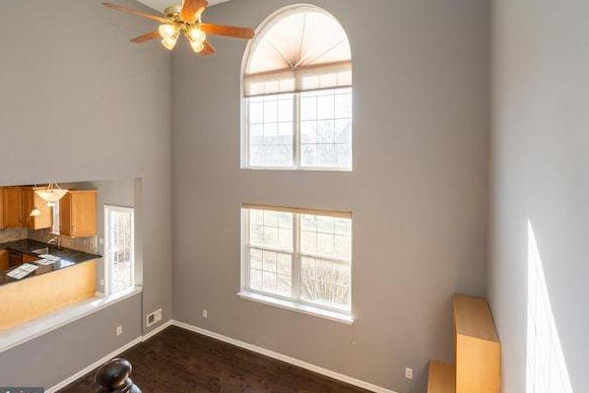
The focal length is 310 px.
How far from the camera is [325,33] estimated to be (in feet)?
12.5

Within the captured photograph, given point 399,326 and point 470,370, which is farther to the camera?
point 399,326

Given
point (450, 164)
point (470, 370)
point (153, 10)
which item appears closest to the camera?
point (470, 370)

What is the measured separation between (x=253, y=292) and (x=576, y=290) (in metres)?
3.96

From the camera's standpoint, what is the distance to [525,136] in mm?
1678

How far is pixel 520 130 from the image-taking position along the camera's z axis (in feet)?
5.88

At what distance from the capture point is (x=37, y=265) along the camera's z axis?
547cm

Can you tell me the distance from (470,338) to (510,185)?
4.22 feet

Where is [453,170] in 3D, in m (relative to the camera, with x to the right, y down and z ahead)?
(1.64, -0.27, 3.13)

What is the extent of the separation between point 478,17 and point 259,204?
323cm

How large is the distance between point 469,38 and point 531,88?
6.11 feet

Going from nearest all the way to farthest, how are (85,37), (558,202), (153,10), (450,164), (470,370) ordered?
1. (558,202)
2. (470,370)
3. (450,164)
4. (85,37)
5. (153,10)

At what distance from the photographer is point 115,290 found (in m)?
6.01

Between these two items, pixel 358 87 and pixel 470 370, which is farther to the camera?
pixel 358 87

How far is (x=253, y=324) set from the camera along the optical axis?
4.39m

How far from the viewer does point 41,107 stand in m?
3.38

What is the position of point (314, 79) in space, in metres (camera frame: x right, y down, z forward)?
(0.25, -1.48, 3.85)

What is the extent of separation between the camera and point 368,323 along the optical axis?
143 inches

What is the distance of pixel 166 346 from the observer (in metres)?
4.51

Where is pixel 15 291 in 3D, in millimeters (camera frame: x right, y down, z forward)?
(-4351, 1489, 4861)

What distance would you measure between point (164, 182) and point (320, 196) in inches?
103

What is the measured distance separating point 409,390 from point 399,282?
121 centimetres
